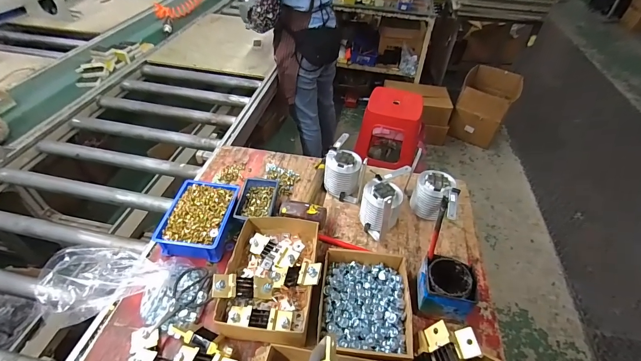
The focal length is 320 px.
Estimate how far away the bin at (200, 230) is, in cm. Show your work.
Edges: (203, 182), (185, 257)
Real size ≈ 19.3 cm
Size in pixels = √((203 - 185)² + (257 - 182)²) = 77 px
Depth = focal length × real size / size in pixels = 320 × 19.3 / 77 = 80.2 cm
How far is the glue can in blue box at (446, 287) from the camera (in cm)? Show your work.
Edges: (446, 257), (447, 318)
Real size ≈ 12.6 cm
Size in pixels = √((447 - 446)² + (318 - 257)²) = 61 px
Depth = focal length × real size / size in pixels = 320 × 12.6 / 61 = 66.1 cm
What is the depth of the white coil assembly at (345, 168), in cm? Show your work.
Edges: (348, 133), (336, 197)
Real size ≈ 18.7 cm
Size in pixels = √((348 - 336)² + (197 - 133)²) = 65 px
Depth = focal length × real size / size in pixels = 320 × 18.7 / 65 = 92.1 cm
